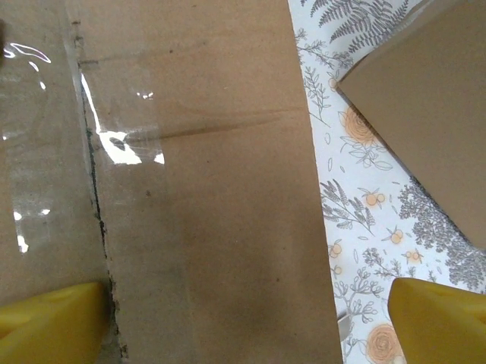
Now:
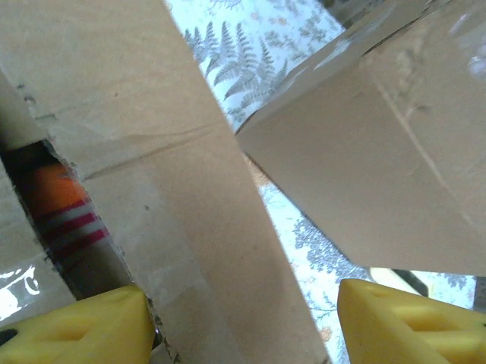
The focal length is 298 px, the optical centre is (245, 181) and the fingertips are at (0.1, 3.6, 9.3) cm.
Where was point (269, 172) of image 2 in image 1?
[376, 127]
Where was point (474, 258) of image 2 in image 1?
out of view
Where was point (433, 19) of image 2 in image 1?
out of view
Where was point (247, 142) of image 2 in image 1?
[353, 91]
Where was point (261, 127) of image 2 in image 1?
[370, 72]
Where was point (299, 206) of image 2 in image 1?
[409, 170]
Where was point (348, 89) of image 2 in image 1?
out of view
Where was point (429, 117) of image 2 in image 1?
out of view
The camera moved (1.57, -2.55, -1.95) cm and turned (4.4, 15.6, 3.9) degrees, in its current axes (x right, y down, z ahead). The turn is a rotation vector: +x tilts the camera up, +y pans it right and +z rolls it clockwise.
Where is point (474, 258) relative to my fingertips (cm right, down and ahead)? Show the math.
In image 1: out of view, so can't triangulate
Depth by eye ≈ 24.7 cm
Right of the camera ≈ 19.4 cm
Down from the camera ≈ 6.5 cm
Offset = (right, down, depth) − fingertips = (19.4, 6.5, 24.7) − (0.1, 3.6, 9.3) = (19.3, 2.9, 15.4) cm
Between the fingers? no
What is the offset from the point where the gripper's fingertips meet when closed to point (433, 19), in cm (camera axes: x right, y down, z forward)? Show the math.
In image 1: out of view, so can't triangulate
Depth by eye ≈ 14.9 cm
Right of the camera ≈ 9.6 cm
Down from the camera ≈ -8.3 cm
Offset = (right, down, depth) − fingertips = (9.6, -8.3, 14.9) − (0.1, 3.6, 9.3) = (9.5, -11.9, 5.6) cm
Between the fingers? no
